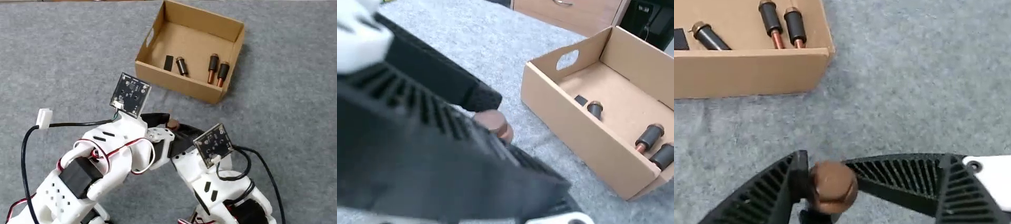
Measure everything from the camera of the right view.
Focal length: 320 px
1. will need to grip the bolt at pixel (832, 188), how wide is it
1.8 cm.
